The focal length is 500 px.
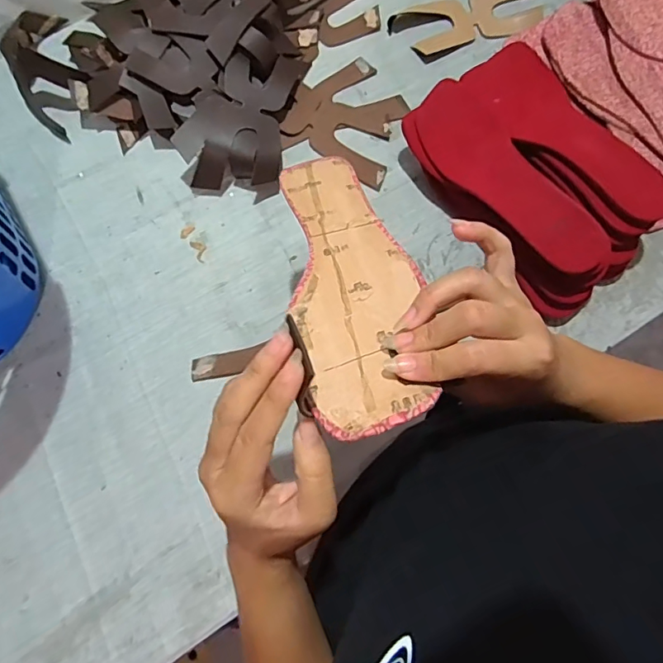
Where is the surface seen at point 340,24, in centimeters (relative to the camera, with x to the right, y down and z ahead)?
(1.2, -39.0, 59.0)

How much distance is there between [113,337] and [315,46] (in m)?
0.418

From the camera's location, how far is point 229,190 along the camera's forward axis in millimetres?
561

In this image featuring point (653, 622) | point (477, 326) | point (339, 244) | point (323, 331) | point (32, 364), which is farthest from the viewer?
point (32, 364)

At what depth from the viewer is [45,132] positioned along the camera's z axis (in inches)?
22.83

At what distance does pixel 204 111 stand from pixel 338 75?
17.6 cm

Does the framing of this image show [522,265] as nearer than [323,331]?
No

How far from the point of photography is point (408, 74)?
580 mm

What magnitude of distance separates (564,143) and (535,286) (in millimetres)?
143

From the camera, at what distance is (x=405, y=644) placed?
220mm

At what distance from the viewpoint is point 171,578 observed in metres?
0.494

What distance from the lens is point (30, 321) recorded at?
0.541 meters

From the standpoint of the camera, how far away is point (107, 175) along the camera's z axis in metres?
0.571

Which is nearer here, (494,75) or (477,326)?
(477,326)

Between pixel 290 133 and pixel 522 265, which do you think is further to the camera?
pixel 290 133

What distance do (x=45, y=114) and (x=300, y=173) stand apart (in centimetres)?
37.5

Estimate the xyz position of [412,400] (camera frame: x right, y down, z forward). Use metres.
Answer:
(0.040, 0.032, 0.251)

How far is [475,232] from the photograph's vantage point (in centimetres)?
26.2

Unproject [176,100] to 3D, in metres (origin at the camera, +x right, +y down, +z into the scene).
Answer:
(-0.171, -0.257, 0.529)

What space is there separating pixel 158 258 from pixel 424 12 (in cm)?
44.6

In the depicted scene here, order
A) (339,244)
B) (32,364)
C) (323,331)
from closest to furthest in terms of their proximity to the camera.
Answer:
(323,331)
(339,244)
(32,364)

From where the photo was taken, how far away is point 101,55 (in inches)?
21.16

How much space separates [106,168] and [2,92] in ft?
0.544
